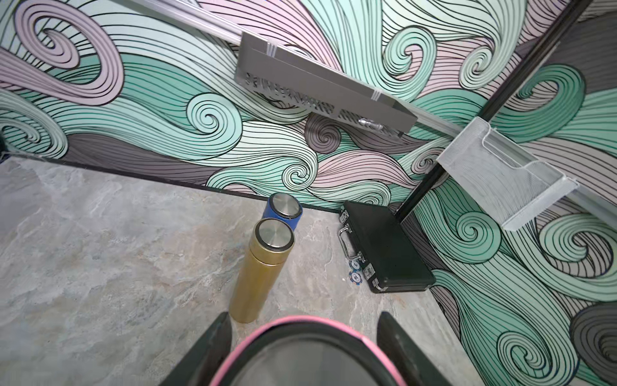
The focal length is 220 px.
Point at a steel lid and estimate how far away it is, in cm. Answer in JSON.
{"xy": [286, 205], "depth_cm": 37.2}
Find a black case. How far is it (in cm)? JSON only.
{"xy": [395, 271], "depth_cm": 59.9}
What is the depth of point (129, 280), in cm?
40.8
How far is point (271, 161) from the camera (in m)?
0.68
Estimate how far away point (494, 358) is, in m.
0.58
